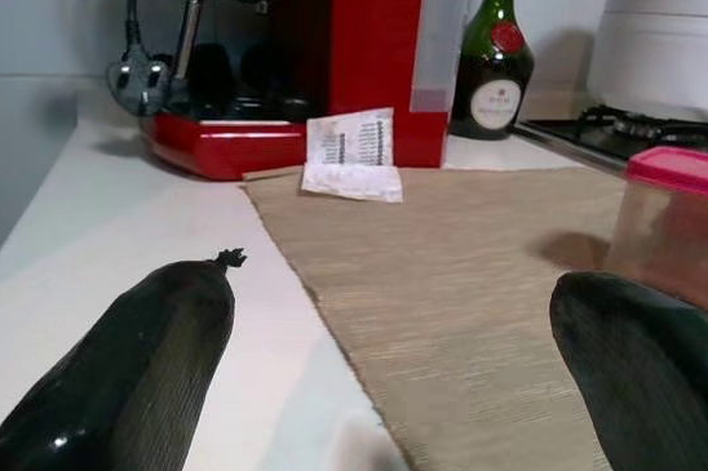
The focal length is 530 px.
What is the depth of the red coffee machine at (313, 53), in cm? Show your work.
Actual size ≈ 21.7 cm
Edge pixels: (176, 53), (458, 53)
Size in pixels = 458 - 176 = 282 px
Depth = focal length * actual size / size in pixels = 530 * 21.7 / 282 = 40.8 cm
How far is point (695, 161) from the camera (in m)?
0.242
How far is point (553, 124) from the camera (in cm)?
64.3
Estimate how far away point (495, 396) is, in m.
0.186
